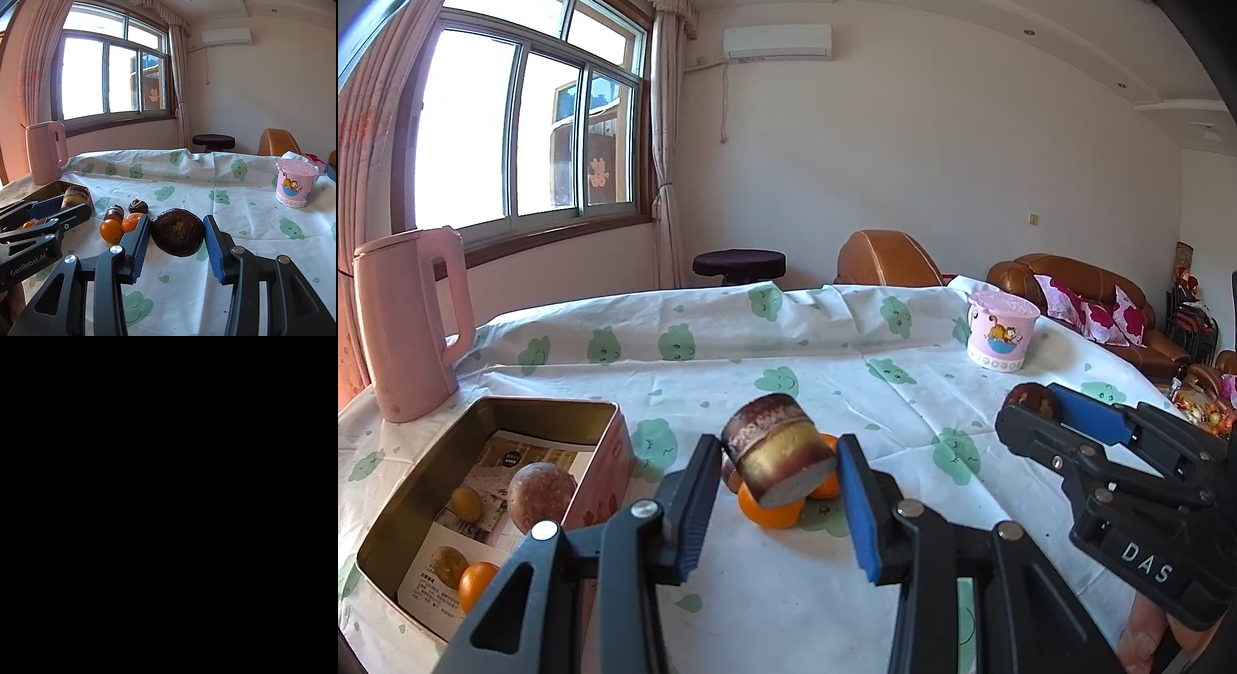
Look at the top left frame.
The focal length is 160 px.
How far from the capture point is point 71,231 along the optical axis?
0.765 feet

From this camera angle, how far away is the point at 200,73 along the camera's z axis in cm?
226.4

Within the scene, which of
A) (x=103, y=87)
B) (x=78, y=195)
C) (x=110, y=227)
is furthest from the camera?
(x=103, y=87)

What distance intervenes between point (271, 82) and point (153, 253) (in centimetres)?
257.4

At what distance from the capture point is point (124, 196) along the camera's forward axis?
13.85 inches

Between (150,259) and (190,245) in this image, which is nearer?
(190,245)

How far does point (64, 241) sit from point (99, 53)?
180.7 cm

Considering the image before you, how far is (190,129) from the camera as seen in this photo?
262.2cm

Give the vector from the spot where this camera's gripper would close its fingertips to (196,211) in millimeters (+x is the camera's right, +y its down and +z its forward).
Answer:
(46, 35, 158)

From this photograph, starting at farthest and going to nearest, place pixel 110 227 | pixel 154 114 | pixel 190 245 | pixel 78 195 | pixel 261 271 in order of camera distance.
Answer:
pixel 154 114, pixel 110 227, pixel 78 195, pixel 190 245, pixel 261 271

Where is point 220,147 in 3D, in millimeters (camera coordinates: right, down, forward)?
(684, -276, 1997)

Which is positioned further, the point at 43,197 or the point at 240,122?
the point at 240,122

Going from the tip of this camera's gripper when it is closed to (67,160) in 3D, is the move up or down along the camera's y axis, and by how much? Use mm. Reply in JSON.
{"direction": "up", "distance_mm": 79}

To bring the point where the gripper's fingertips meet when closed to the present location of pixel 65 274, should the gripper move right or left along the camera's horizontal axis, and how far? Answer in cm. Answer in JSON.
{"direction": "left", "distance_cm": 5.7}

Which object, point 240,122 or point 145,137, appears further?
point 240,122

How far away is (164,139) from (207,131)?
75.0cm

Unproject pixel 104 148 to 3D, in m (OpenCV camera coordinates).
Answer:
(-0.633, -0.203, 1.490)

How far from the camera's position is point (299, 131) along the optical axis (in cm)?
169.1

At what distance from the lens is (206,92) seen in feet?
7.605

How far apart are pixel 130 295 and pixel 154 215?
0.161 m

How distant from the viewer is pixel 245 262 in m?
0.060

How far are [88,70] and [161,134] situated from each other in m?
1.320

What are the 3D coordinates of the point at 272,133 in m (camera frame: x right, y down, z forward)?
(0.915, -0.327, 1.166)

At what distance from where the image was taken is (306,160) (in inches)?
13.56

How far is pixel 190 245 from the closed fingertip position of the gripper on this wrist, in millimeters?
28

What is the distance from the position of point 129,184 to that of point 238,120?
2.278 meters

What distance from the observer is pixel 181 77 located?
213.1 cm
